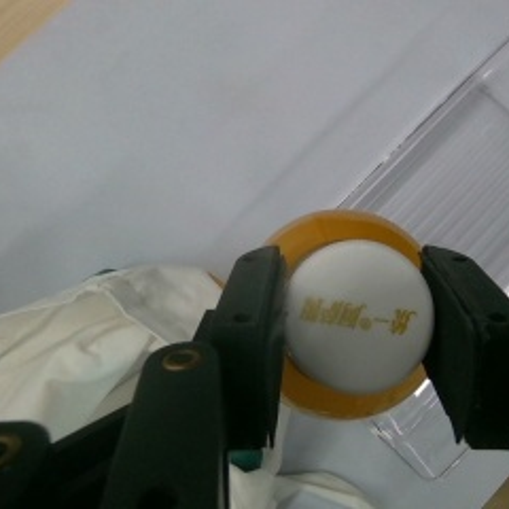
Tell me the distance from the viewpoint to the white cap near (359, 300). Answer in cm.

9.2

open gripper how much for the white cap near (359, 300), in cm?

2.9

